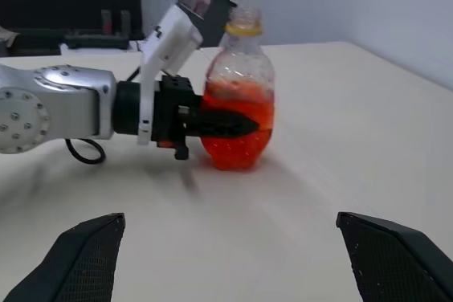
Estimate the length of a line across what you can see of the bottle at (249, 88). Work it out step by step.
True span ≈ 6.5 cm
Edge pixels: (206, 87), (274, 89)
Span in the image = √((274 - 206)² + (89 - 87)²) = 68 px
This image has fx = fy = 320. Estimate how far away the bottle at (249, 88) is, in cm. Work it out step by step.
Distance = focal length × true span / span in the image = 320 × 6.5 / 68 = 30.6 cm
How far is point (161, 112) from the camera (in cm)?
28.0
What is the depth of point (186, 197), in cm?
30.0
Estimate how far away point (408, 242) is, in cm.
7.3
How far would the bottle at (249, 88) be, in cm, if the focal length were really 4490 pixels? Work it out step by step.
Distance = focal length × true span / span in the image = 4490 × 6.5 / 68 = 429.2 cm
